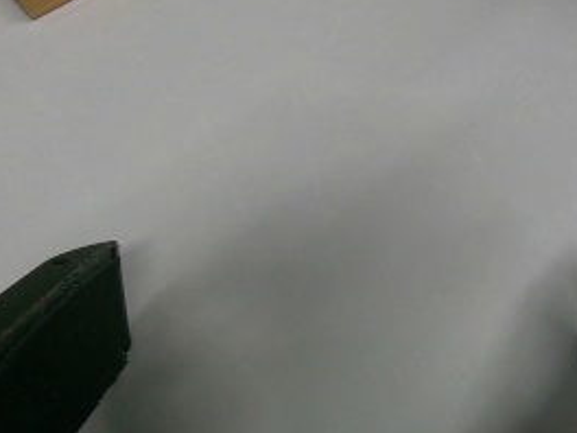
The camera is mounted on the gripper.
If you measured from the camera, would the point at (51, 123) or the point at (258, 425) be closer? point at (258, 425)
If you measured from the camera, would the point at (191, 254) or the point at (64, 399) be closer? point at (64, 399)
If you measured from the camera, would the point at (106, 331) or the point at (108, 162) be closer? point at (106, 331)
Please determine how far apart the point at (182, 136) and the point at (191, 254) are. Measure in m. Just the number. 0.034
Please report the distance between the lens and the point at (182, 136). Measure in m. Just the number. 0.126
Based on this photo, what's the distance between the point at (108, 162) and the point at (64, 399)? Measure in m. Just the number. 0.069
